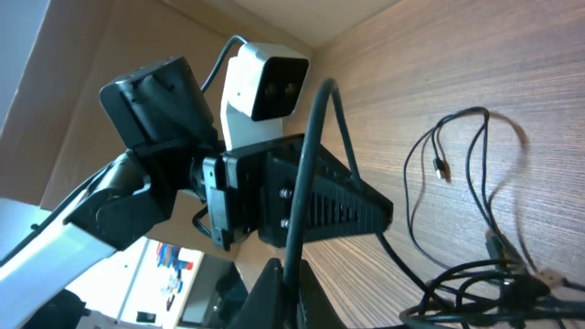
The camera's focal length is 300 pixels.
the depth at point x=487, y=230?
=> 320 millimeters
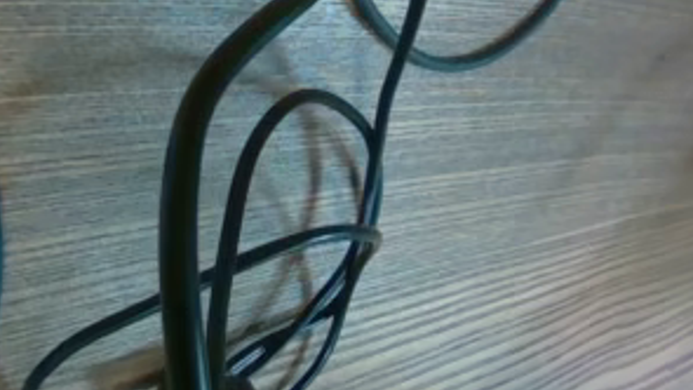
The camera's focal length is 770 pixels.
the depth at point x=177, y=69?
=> 172 millimeters
